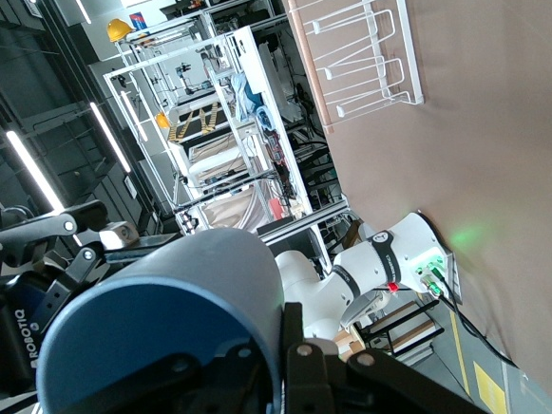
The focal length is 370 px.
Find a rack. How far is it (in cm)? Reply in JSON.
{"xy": [403, 45], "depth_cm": 69.8}
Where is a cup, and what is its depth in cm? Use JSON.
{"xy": [161, 329], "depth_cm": 17.6}
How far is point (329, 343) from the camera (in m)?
0.135
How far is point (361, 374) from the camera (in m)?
0.104
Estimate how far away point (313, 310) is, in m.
0.756
